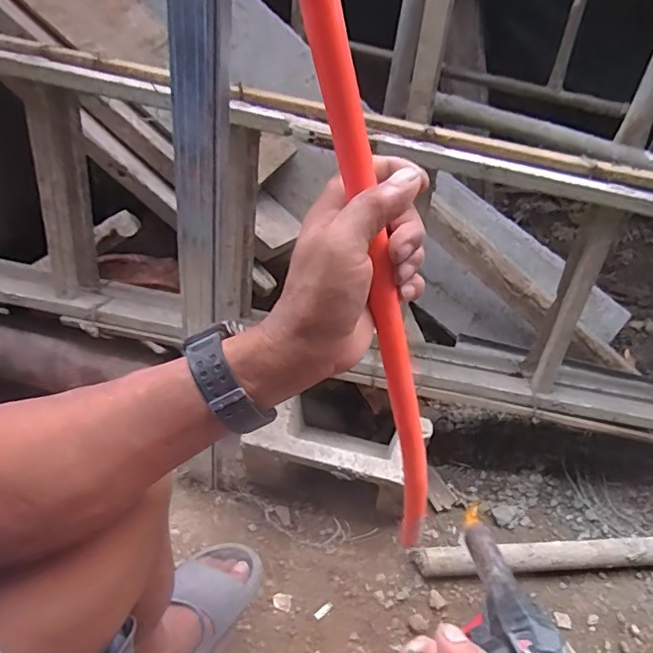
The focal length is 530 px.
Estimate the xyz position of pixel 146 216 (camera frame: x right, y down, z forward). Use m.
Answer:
(-0.414, -0.240, 1.365)

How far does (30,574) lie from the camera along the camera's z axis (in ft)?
1.15

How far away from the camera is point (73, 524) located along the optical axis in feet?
1.09

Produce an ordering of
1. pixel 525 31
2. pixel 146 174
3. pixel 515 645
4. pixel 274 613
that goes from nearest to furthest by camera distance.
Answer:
pixel 515 645 → pixel 274 613 → pixel 146 174 → pixel 525 31

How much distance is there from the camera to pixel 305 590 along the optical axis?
2.646 ft

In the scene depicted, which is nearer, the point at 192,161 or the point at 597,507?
the point at 192,161

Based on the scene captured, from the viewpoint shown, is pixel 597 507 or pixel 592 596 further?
pixel 597 507

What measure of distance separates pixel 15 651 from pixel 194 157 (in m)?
0.50

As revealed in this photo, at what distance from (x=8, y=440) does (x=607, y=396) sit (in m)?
0.92

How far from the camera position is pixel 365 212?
12.10 inches

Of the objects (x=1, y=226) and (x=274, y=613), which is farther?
(x=1, y=226)

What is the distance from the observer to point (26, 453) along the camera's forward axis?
1.039 ft

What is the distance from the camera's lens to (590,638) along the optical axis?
74.7 centimetres

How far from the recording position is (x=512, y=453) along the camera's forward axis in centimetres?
99.8

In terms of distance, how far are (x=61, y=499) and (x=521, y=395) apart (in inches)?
29.39

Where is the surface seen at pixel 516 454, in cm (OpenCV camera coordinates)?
(38.7, 26.4, 99.5)

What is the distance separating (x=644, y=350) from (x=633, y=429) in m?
0.45

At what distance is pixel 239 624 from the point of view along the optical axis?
769mm

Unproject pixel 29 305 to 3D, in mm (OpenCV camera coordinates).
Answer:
(-478, -20, 940)

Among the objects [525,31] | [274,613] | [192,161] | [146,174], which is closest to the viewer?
[192,161]

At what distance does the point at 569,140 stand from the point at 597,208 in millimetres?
445

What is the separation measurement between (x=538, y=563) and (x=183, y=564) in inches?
22.94

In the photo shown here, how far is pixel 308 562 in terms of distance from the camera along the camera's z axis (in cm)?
83.9
